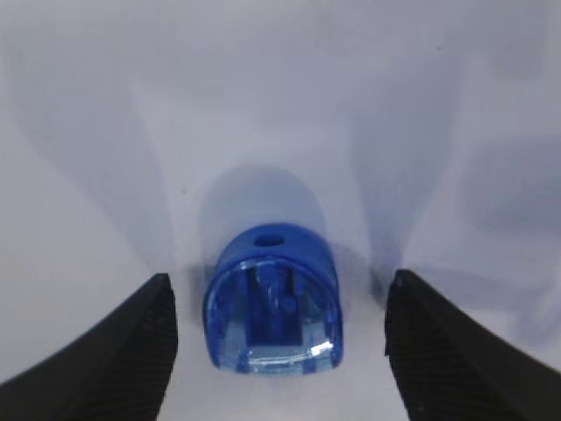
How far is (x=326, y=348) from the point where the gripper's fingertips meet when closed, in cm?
2.1

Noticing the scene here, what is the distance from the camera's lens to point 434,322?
0.291ft

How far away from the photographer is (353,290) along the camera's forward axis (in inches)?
4.93

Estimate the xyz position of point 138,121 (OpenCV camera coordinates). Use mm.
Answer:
(-38, -19, 113)

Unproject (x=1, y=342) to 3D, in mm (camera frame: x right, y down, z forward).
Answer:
(-91, 48, 141)

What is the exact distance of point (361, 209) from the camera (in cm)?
11.7

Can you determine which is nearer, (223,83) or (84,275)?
(223,83)

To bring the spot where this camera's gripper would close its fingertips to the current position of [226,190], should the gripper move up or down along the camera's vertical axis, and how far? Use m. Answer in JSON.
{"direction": "up", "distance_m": 0.026}

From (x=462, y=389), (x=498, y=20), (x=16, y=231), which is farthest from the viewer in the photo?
(x=16, y=231)

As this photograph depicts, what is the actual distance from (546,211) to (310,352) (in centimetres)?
7.2

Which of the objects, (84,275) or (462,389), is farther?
(84,275)

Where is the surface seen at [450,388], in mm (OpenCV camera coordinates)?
(31, 36, 80)

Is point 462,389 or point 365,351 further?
point 365,351

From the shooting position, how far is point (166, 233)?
0.123m

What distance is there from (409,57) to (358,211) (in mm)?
41

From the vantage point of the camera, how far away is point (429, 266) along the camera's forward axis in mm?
121

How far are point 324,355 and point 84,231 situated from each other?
0.076 m

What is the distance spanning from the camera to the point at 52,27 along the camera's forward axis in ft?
0.352

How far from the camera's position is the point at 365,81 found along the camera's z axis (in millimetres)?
106

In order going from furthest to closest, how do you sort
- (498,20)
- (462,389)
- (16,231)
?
(16,231), (498,20), (462,389)

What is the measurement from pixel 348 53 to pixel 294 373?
3.30 inches

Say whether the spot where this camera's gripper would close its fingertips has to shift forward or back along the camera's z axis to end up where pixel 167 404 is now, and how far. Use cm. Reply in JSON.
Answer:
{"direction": "forward", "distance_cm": 2.4}

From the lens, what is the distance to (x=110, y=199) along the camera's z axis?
0.121 metres

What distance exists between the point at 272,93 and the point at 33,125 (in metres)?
0.064

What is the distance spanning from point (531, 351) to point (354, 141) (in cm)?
8.2

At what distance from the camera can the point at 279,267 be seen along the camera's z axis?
10.4 centimetres

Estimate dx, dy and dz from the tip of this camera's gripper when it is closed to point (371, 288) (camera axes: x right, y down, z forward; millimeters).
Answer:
(27, 2, 3)
